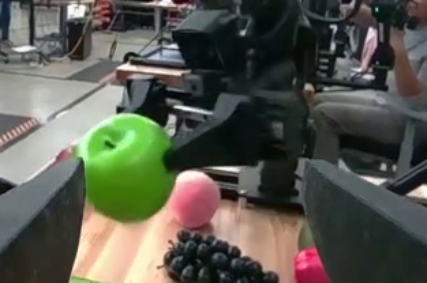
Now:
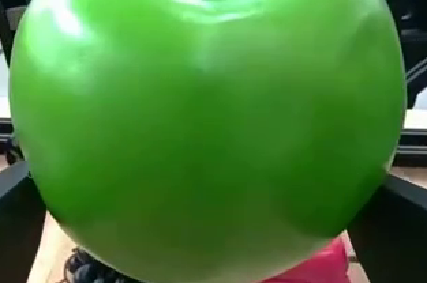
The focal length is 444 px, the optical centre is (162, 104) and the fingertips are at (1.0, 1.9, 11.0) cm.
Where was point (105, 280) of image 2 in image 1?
[194, 267]
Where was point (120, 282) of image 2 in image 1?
[205, 269]
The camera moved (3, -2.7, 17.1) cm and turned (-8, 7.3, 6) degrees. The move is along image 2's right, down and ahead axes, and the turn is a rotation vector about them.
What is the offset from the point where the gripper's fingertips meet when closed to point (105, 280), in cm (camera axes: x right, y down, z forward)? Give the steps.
Match in image 1: (194, 267)
Lens distortion: small
Corrected for the turn = (194, 267) rotated by (8, -7.3, -6) degrees = (150, 198)
Shift in y = 198 - 280 = -82 px
Pixels from centre = 198 - 104 = 94 px
Depth = (focal length * move down - pixels from centre * move ahead) / shift = (444 * (-2.7) - 94 * 17.1) / (-82) = (-1198.8 - 1607.4) / (-82) = -2806.2 / (-82) = 34.2 cm
Right of the camera ≈ -4.4 cm
Down from the camera ≈ 13.8 cm
Offset = (right, down, depth) - fingertips = (-4.4, 13.8, 34.2) - (1.0, 1.9, 11.0) = (-5.4, 11.9, 23.2) cm
Would the fingertips close on that exact spot? no
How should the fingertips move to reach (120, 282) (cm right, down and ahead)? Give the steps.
Match in image 1: (205, 269)
Lens distortion: small
Corrected for the turn = (205, 269) rotated by (8, -7.3, -6) degrees = (161, 199)
Shift in y = 199 - 282 = -83 px
Pixels from centre = 199 - 104 = 95 px
Depth = (focal length * move down - pixels from centre * move ahead) / shift = (444 * (-2.7) - 95 * 17.1) / (-83) = (-1198.8 - 1624.5) / (-83) = -2823.3 / (-83) = 34.0 cm
Right of the camera ≈ -3.2 cm
Down from the camera ≈ 13.8 cm
Offset = (right, down, depth) - fingertips = (-3.2, 13.8, 34.0) - (1.0, 1.9, 11.0) = (-4.2, 11.9, 23.0) cm
Would the fingertips close on that exact spot? no
